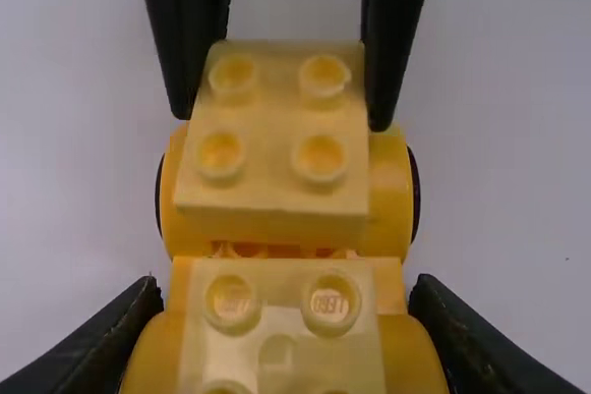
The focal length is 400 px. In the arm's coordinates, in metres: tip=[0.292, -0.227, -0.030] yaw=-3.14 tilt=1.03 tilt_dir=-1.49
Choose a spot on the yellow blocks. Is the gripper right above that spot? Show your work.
Yellow blocks: at (272, 183)
Going straight down, the gripper lands at: (278, 300)
Error right in the image ≈ 0.005 m
Error up in the image ≈ 0.009 m
Image right, in the arm's axes = (cos(yaw), sin(yaw)) = (cos(-3.14), sin(-3.14)) = (-1.000, -0.002)
Image up, in the arm's axes = (-sin(yaw), cos(yaw)) = (0.002, -1.000)
Move = error right · image right + error up · image up = 0.005 · (-1.000, -0.002) + 0.009 · (0.002, -1.000) = (-0.005, -0.009) m
Target = tip + move = (0.292, -0.227) + (-0.005, -0.009) = (0.287, -0.236) m
Distance to move = √((-0.005)² + (-0.009)²) = 0.010 m
Lined up (within 0.02 m)? 0.010 < 0.02, so yes
